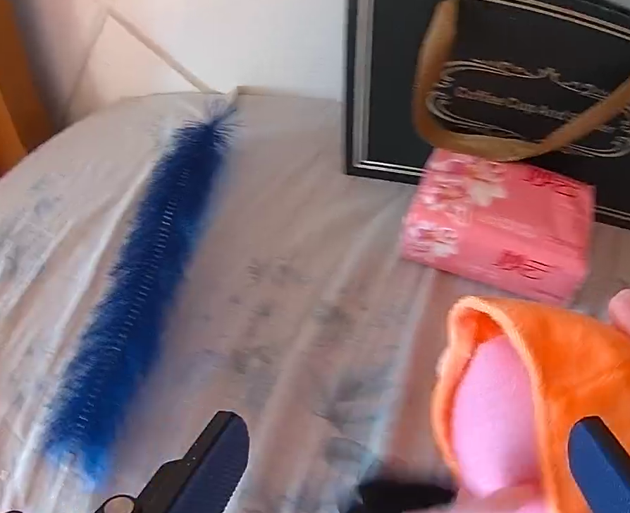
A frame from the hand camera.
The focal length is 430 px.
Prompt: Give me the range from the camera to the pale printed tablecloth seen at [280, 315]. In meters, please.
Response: Depth: 0.272 meters.

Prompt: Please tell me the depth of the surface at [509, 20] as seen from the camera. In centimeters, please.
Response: Depth: 21.3 centimeters.

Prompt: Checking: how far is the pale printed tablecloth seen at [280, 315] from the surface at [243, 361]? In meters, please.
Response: Estimated: 0.038 meters.

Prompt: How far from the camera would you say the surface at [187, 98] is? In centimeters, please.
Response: Around 47.7 centimeters.

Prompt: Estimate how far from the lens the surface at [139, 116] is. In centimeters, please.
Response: Approximately 46.8 centimeters.

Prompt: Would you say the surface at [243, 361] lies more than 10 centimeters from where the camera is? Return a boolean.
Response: True

